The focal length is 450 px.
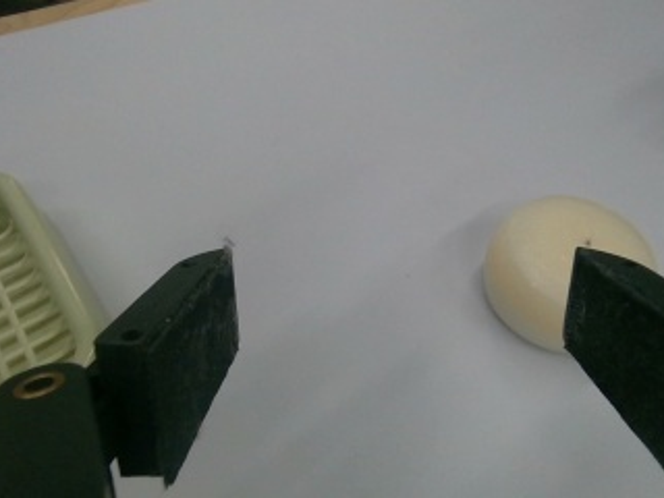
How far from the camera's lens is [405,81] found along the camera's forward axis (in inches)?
11.74

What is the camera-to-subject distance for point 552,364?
0.182 m

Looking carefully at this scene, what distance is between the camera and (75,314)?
158 millimetres

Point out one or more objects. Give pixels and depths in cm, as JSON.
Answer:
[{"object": "cream soap bar", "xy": [550, 262], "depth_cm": 17.2}]

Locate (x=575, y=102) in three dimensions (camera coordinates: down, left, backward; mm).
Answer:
(-97, -162, -290)

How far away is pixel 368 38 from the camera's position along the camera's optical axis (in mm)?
329

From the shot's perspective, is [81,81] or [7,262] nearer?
[7,262]

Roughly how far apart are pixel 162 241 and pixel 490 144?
0.189 m

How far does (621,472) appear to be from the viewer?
0.158 m

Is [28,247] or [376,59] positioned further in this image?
[376,59]

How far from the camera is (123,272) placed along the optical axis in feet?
0.677

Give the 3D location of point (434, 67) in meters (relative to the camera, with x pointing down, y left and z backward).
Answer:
(-0.126, -0.072, -0.309)

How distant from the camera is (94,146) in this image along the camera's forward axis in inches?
9.99

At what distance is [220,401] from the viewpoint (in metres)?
0.173

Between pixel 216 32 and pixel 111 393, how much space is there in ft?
1.048

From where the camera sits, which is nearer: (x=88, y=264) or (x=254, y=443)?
(x=254, y=443)

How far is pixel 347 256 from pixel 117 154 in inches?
5.55

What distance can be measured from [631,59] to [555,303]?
26.7 centimetres
